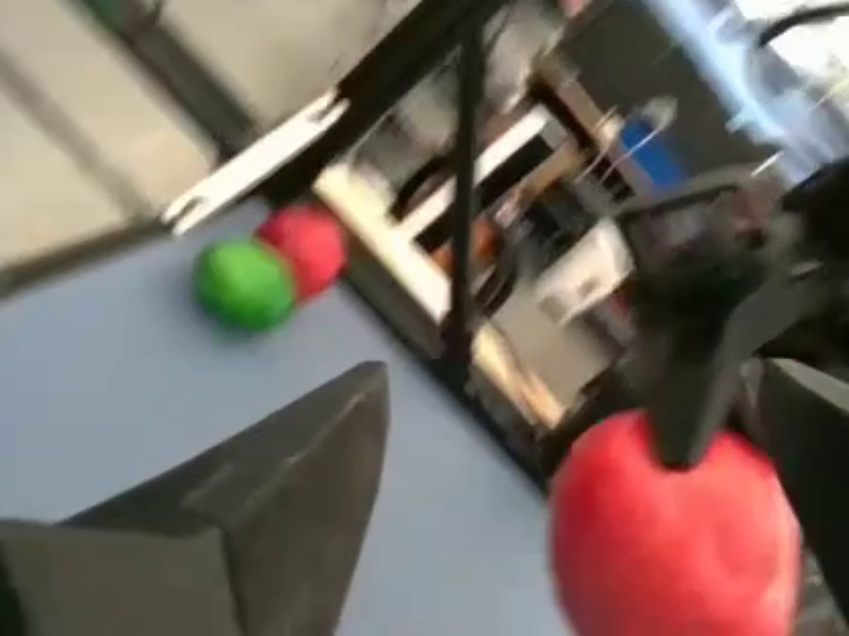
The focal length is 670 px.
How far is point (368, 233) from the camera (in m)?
0.636
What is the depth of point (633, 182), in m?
3.764
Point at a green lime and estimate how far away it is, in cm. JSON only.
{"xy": [241, 272], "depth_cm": 39.5}
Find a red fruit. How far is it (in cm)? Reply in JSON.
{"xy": [298, 231], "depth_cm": 46.1}
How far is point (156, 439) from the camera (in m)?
0.323
